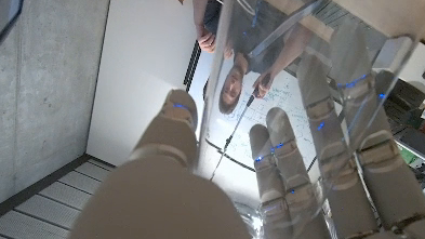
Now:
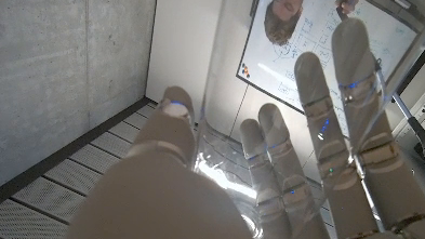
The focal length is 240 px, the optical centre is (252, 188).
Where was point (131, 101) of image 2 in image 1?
[68, 159]
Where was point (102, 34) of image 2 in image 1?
[35, 97]
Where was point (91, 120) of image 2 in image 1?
[17, 183]
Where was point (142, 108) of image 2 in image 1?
[81, 166]
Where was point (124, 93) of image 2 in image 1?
[61, 152]
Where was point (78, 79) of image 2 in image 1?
[3, 143]
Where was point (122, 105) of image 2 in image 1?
[58, 164]
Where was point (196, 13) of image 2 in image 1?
[141, 77]
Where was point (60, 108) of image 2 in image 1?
out of view
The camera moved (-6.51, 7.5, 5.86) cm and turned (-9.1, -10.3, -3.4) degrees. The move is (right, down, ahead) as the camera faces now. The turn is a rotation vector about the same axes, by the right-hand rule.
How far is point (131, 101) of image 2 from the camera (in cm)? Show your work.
In image 1: (68, 159)
Lens distortion: small, but non-square pixels can throw off triangulation
Depth: about 223.3 cm
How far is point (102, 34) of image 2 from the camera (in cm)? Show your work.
In image 1: (35, 97)
Lens distortion: small, but non-square pixels can throw off triangulation
Depth: about 156.1 cm
